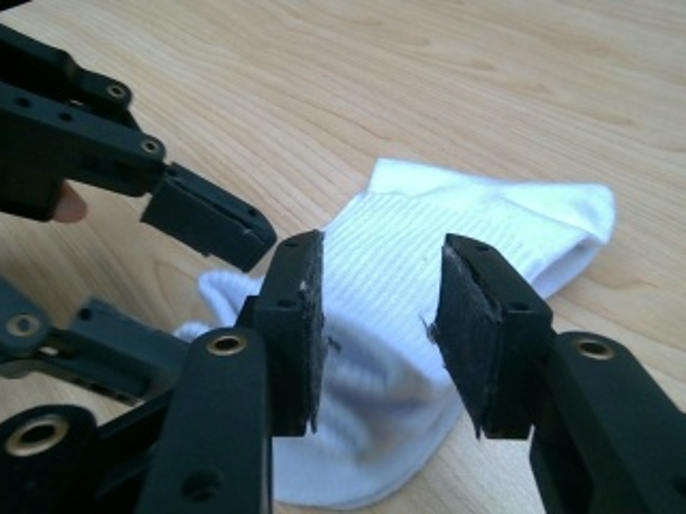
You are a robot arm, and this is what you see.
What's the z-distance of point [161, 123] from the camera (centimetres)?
26.4 centimetres.
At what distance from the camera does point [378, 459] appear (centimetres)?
About 13.2 centimetres.
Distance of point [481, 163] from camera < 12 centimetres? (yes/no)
No.
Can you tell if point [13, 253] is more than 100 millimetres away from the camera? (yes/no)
Yes.
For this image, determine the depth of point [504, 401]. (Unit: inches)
It's about 2.9 inches away.
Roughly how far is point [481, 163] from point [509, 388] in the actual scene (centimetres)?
I'd say 17.3 centimetres.
